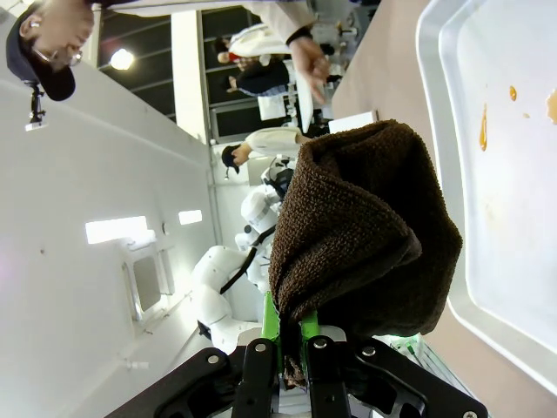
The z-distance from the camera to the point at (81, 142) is 2203 millimeters.
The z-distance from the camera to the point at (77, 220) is 2077 millimeters.
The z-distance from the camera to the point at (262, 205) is 1101 millimeters.
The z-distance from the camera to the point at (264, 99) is 5158 millimeters.
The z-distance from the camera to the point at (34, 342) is 1372 millimeters.
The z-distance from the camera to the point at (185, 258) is 4189 millimeters.
